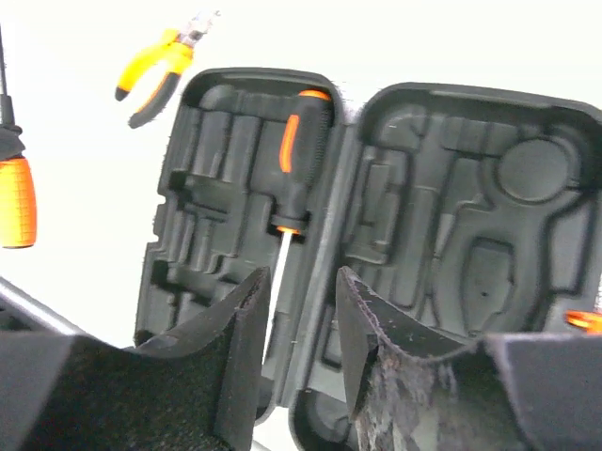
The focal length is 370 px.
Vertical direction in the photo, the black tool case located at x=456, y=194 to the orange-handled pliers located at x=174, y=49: up.
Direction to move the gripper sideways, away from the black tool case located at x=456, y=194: left.
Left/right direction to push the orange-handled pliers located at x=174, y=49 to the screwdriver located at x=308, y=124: right.
